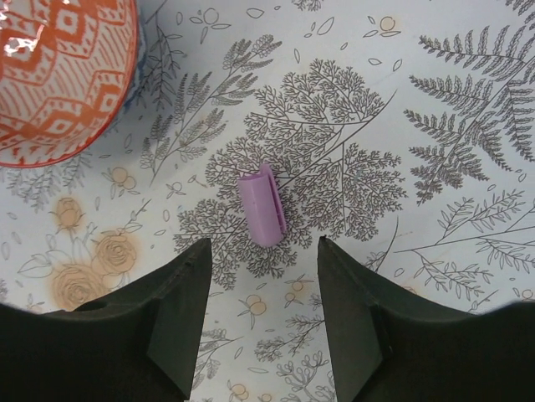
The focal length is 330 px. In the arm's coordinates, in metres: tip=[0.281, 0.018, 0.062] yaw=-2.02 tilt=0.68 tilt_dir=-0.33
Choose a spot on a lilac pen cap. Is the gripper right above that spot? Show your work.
Lilac pen cap: pixel (263, 204)
Going straight down, the gripper lands at: (270, 229)
Offset right in the image ≈ -0.003 m
Offset up in the image ≈ 0.014 m
Image right, in the arm's axes = (cos(yaw), sin(yaw)) = (cos(-2.02), sin(-2.02)) = (-0.434, -0.901)
Image up, in the arm's axes = (-sin(yaw), cos(yaw)) = (0.901, -0.434)
Move = offset right × image right + offset up × image up = -0.003 × (-0.434, -0.901) + 0.014 × (0.901, -0.434) = (0.014, -0.003) m
Target = tip + move = (0.281, 0.018) + (0.014, -0.003) = (0.295, 0.015) m
Length of the move = √(0.014² + (-0.003)²) = 0.014 m
Lined up (within 0.02 m)? 0.014 < 0.02, so yes
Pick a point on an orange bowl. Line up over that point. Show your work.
Orange bowl: pixel (58, 75)
Going straight down, the gripper lands at: (270, 229)
Offset right in the image ≈ -0.119 m
Offset up in the image ≈ 0.083 m
Image right, in the arm's axes = (cos(yaw), sin(yaw)) = (cos(-2.02), sin(-2.02)) = (-0.434, -0.901)
Image up, in the arm's axes = (-sin(yaw), cos(yaw)) = (0.901, -0.434)
Move = offset right × image right + offset up × image up = -0.119 × (-0.434, -0.901) + 0.083 × (0.901, -0.434) = (0.126, 0.071) m
Target = tip + move = (0.281, 0.018) + (0.126, 0.071) = (0.407, 0.089) m
Length of the move = √(0.126² + 0.071²) = 0.145 m
Lined up before the move (within 0.02 m)? 0.145 ≥ 0.02, so no
